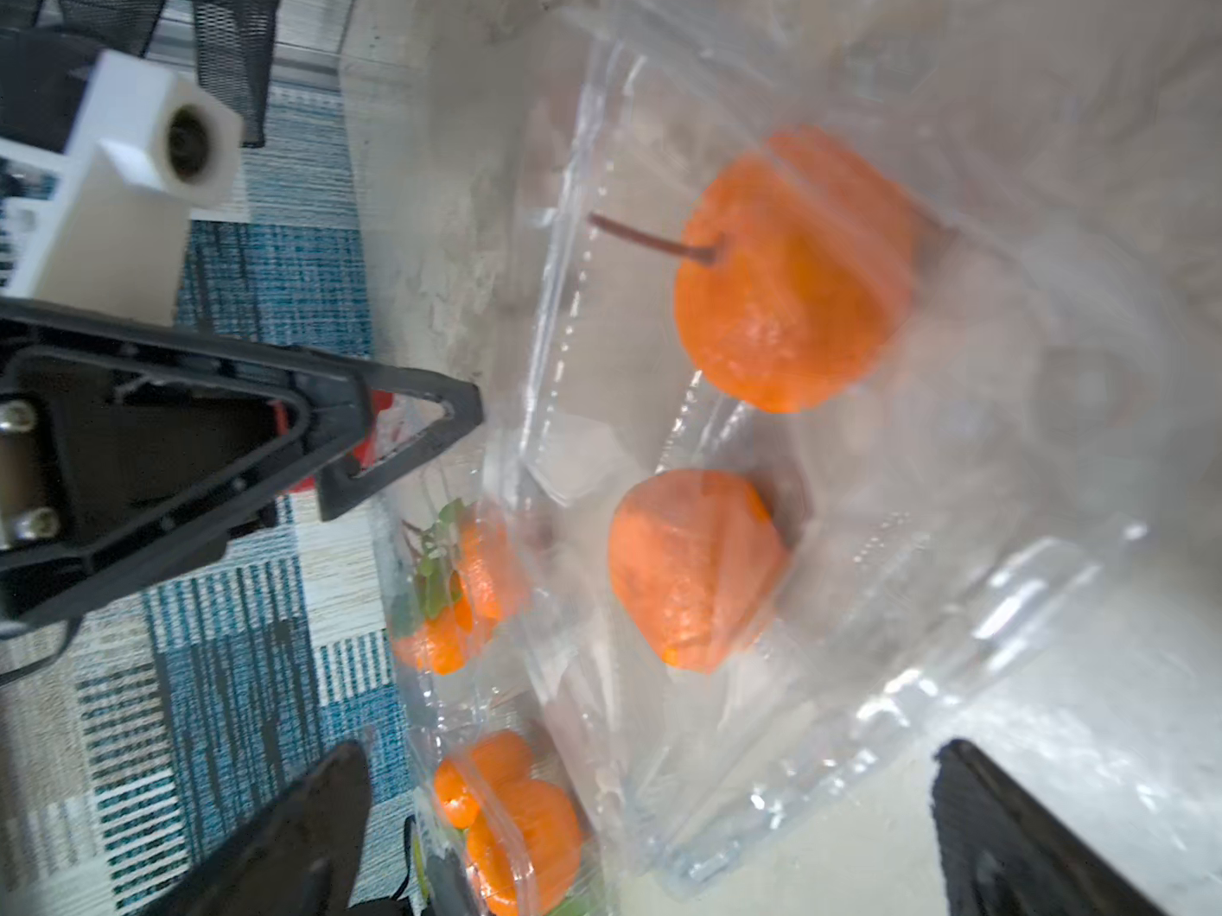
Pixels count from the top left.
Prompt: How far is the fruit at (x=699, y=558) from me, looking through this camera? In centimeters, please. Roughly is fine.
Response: 19cm.

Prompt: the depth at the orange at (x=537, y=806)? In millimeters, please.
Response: Depth: 330mm.

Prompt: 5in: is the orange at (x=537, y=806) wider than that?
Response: No

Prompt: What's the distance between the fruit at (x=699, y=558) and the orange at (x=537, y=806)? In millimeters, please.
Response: Approximately 223mm.

